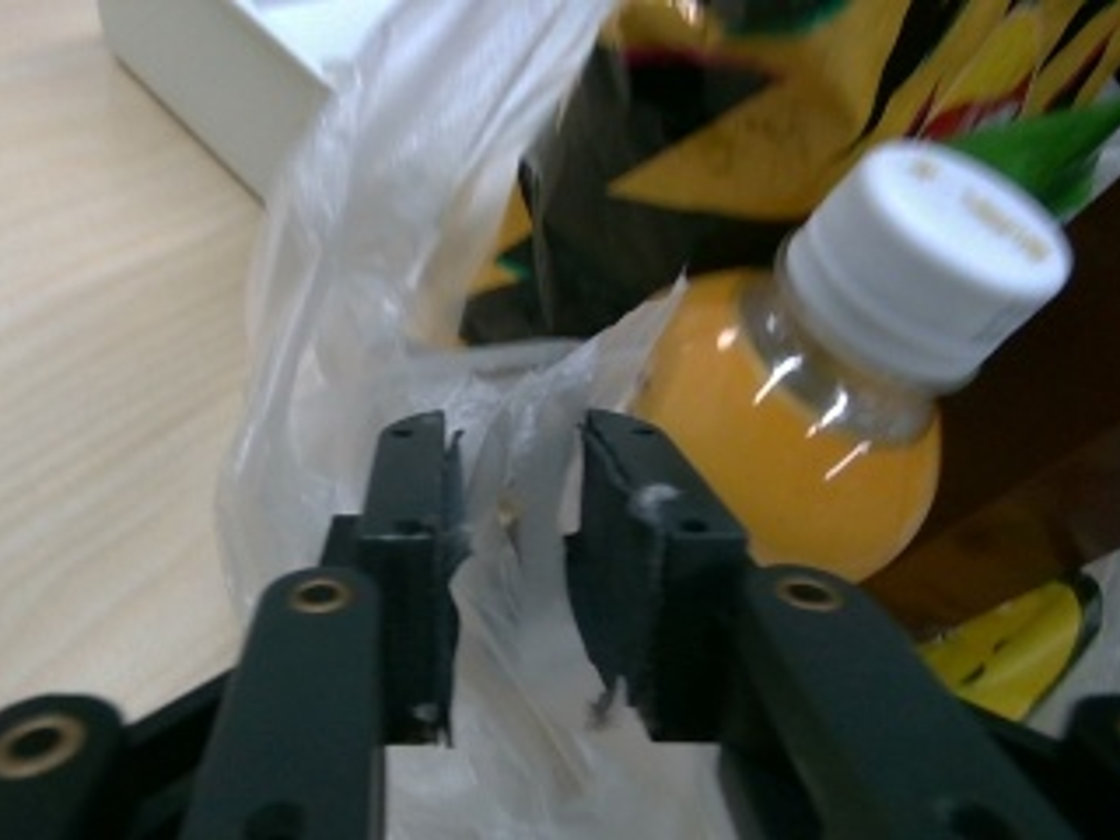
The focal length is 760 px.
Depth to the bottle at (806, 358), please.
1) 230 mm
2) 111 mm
2
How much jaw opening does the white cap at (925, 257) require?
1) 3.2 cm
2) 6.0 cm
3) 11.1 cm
1
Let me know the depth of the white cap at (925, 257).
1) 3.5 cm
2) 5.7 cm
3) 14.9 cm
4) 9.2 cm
4
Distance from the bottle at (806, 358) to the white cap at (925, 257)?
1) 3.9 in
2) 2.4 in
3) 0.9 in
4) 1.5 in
3
